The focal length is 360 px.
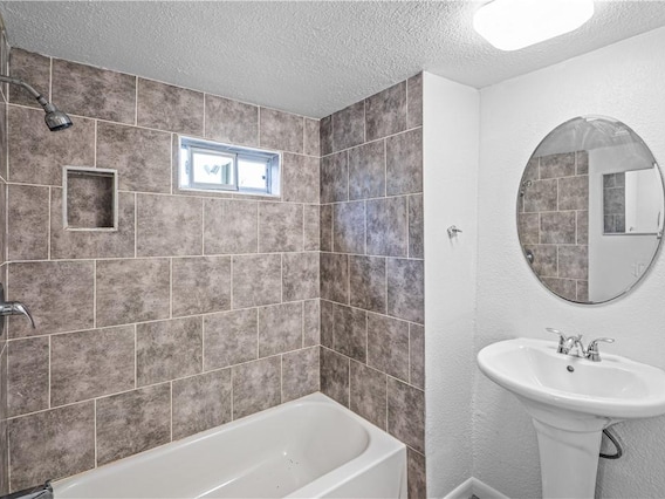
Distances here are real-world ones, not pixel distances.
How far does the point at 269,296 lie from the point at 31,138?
56.0 inches

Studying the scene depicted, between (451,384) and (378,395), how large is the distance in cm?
42

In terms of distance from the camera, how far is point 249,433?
2200 millimetres

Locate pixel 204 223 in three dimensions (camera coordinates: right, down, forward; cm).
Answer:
(-74, -15, 209)

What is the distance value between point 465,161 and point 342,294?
1.11 meters

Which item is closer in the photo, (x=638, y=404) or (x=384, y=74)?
(x=638, y=404)

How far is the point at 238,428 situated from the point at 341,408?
0.64 m

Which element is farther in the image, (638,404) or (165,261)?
(165,261)

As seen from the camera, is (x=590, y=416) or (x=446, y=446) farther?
(x=446, y=446)

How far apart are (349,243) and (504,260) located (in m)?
0.91

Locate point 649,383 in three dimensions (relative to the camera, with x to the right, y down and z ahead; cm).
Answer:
(120, 51, 134)

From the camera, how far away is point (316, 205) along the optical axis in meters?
2.56

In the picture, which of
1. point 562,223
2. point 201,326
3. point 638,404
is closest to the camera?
point 638,404

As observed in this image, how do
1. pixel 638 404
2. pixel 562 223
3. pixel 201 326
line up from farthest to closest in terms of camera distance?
pixel 201 326
pixel 562 223
pixel 638 404

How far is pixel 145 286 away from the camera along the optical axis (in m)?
1.91

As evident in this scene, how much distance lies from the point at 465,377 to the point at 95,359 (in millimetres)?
1948

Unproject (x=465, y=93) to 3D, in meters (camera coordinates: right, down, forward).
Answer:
(0.75, -0.88, 2.01)

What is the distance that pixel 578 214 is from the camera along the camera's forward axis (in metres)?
1.69

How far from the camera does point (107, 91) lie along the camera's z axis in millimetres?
1794

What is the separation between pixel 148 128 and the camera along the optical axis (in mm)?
1904

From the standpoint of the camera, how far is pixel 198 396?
81.8 inches

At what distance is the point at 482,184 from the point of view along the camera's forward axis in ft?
6.73

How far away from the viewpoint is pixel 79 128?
173 centimetres
